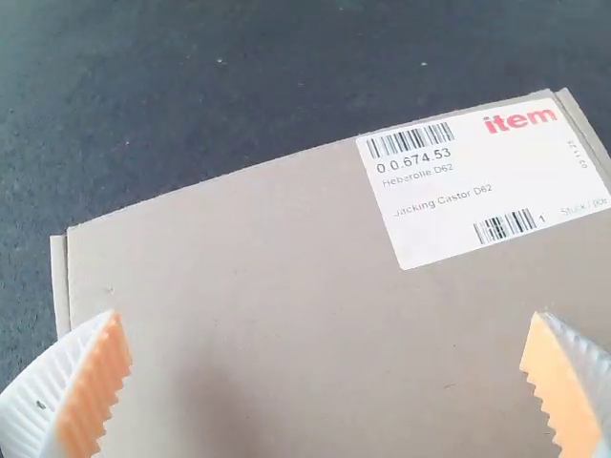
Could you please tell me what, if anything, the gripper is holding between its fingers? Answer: Nothing appears to be gripped.
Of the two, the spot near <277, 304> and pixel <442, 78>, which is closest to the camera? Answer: the spot near <277, 304>
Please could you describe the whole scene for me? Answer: A flat brown cardboard box rests at a slight angle on a dark, speckled surface. A white label near its upper right corner has barcodes, the red word "item" and the text "Jacking Castor D62". Two white gripper fingers with ridged, orange-toned inner faces reach in from the lower left and lower right.
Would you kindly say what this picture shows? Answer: A brown cardboard box with a white printed label lies on a dark surface, with two ridged gripper fingers visible at the lower edges of the picture.
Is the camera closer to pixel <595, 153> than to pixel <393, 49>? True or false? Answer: true
